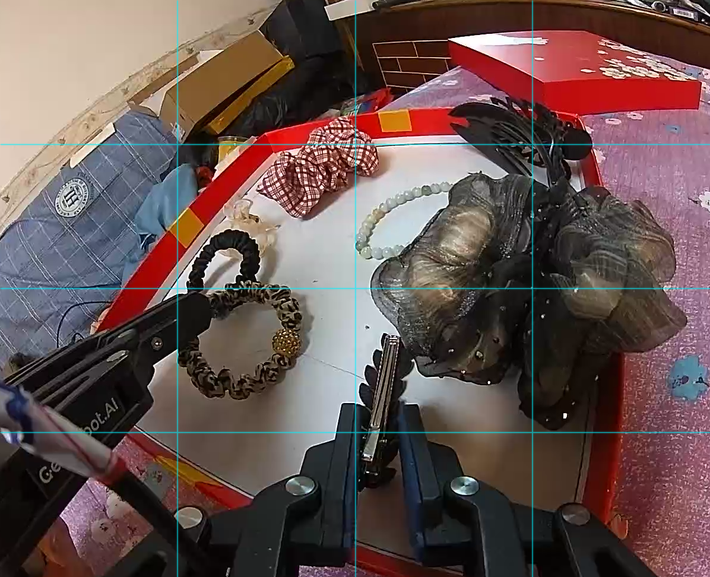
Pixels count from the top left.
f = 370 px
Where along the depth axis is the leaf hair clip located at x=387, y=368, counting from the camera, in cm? Roughly 13.5 centimetres.
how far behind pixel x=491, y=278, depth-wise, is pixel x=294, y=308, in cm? Roughly 5.8 centimetres.
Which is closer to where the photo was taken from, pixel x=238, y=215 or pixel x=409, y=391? Pixel x=409, y=391.
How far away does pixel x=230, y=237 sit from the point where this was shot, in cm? Roughly 19.9 centimetres.
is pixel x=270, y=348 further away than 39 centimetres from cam No.
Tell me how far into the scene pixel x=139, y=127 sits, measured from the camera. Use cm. Roughly 93.7 centimetres.
